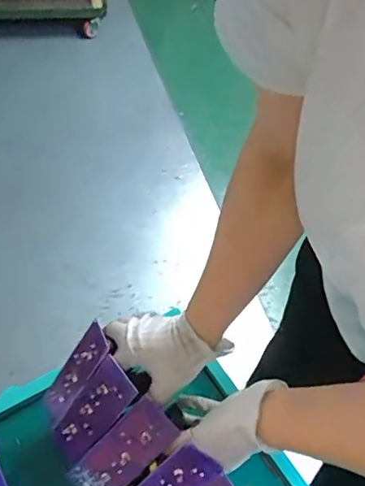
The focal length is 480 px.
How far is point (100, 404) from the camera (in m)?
0.54
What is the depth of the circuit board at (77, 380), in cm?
57.5
